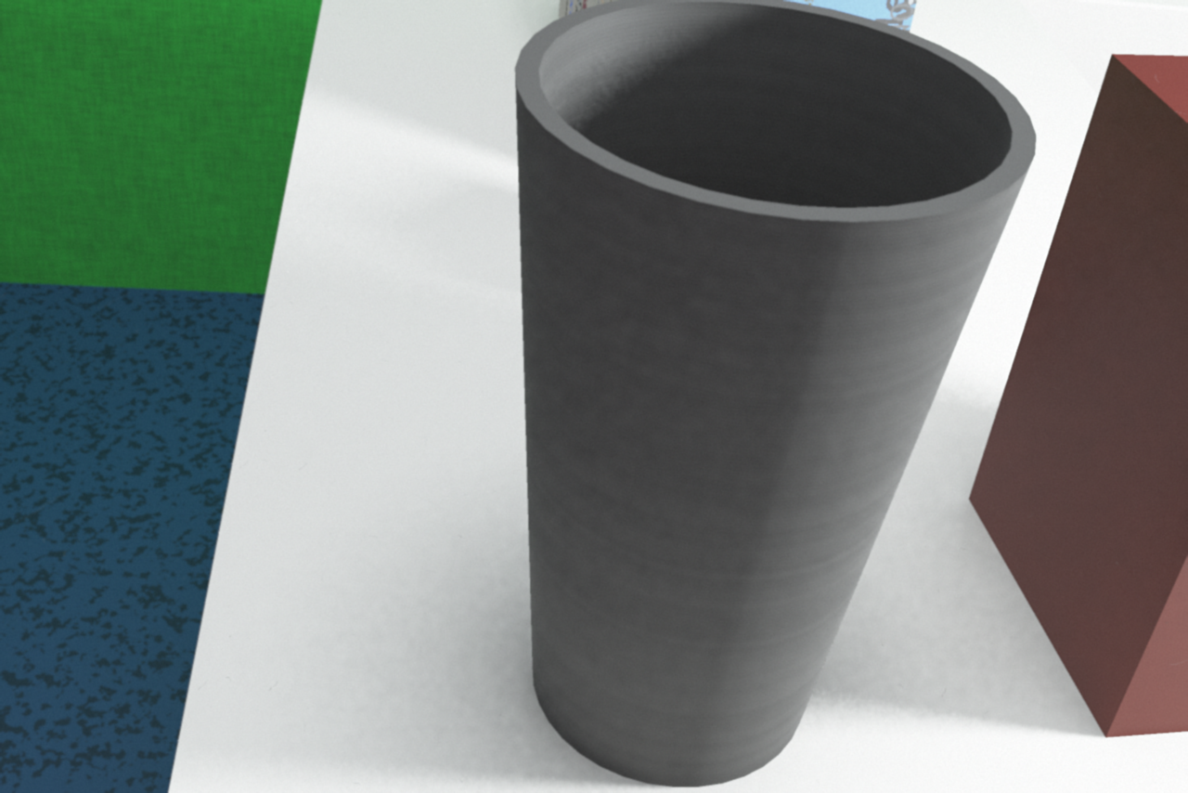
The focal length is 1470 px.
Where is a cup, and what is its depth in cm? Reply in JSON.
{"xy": [731, 348], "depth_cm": 17.0}
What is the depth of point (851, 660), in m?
0.253
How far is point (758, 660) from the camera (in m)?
0.209
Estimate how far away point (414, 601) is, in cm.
25.4
